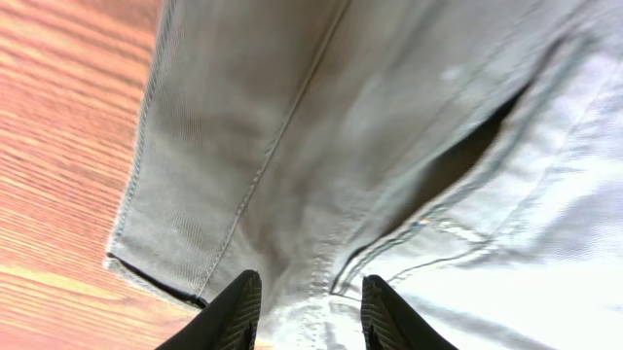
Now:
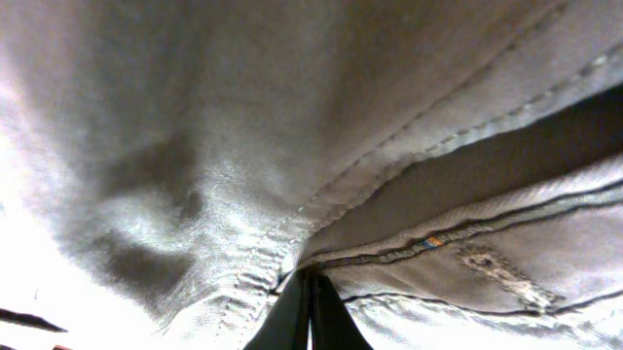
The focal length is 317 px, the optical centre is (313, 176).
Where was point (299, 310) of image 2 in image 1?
on the gripper
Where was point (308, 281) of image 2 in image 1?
on the gripper
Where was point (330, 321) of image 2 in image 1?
on the gripper
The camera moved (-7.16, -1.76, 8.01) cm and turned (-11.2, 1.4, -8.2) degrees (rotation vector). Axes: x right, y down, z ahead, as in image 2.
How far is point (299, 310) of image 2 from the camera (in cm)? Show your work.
In image 1: it moves with the camera, so can't triangulate
Depth ≈ 6.9 cm
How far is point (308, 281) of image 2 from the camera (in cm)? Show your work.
In image 1: it moves with the camera, so can't triangulate
Depth ≈ 9.2 cm
